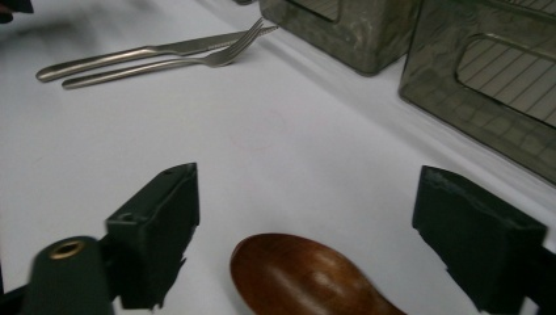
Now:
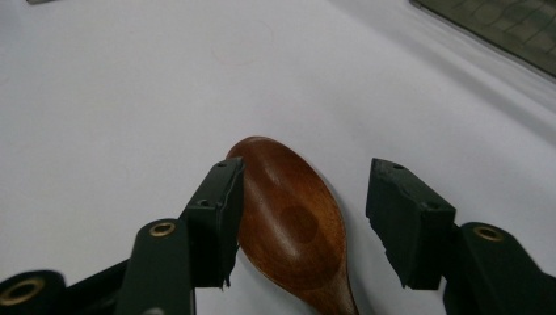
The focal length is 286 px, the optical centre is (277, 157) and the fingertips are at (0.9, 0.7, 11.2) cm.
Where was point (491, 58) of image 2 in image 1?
[474, 149]
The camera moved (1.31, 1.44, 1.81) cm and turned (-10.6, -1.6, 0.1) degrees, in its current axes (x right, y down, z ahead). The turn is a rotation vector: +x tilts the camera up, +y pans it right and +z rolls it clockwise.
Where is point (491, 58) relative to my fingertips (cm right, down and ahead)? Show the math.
Match in image 1: (474, 149)
Lens distortion: small
With the camera's turn undone = (474, 149) rotated by (10.6, 1.6, -0.1) degrees = (491, 94)
Disparity in y = 94 - 58 = 36 px
Pixels from centre = 94 - 157 = -63 px
Depth = (focal length * move down - pixels from centre * move ahead) / disparity = (286 * 1.44 - (-63) * 1.81) / 36 = (411.84 - (-114.03)) / 36 = 525.87 / 36 = 14.6 cm
Right of the camera = (x - centre x) * depth / focal length = (491 - 277) * 14.6 / 286 = 10.9 cm
Down from the camera = (y - centre y) * depth / focal length = (58 - 157) * 14.6 / 286 = -5.1 cm
From the fingertips = (right, down, depth) - fingertips = (10.9, -5.1, 14.6) - (0.9, 0.7, 11.2) = (10.0, -5.8, 3.4) cm
Would closing now pinch that exact spot? no
